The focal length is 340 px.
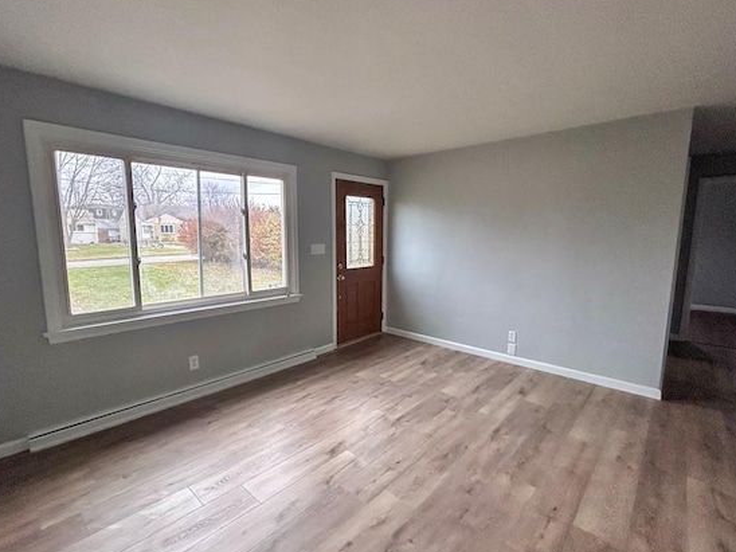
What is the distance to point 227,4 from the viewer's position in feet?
4.89

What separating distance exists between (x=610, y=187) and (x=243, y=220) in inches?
136

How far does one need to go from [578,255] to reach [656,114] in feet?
4.23

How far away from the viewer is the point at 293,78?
2219 millimetres

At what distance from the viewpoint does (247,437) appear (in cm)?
239

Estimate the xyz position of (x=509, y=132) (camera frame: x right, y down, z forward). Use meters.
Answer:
(1.41, -1.45, 3.54)

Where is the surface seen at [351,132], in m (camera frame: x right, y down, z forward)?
(-0.19, -1.46, 3.46)

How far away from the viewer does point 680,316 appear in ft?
15.9

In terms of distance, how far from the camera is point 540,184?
3649 millimetres

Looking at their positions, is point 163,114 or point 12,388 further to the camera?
point 163,114

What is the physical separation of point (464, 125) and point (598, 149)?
1.25 m

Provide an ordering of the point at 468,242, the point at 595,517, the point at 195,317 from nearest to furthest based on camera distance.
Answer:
the point at 595,517
the point at 195,317
the point at 468,242

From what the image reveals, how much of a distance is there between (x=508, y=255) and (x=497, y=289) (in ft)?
1.32

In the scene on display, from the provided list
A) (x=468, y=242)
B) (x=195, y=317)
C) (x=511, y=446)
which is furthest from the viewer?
(x=468, y=242)

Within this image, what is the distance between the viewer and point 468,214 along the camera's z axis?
4.18 metres

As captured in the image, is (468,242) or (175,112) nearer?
(175,112)

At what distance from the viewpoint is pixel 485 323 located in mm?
4124

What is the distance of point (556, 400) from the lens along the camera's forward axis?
10.1ft

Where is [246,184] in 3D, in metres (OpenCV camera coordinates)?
(-1.21, -0.90, 3.28)

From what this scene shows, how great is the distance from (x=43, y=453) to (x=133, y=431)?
513mm

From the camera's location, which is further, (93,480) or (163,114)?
(163,114)

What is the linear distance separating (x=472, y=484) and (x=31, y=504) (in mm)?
2466

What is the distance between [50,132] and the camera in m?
2.13
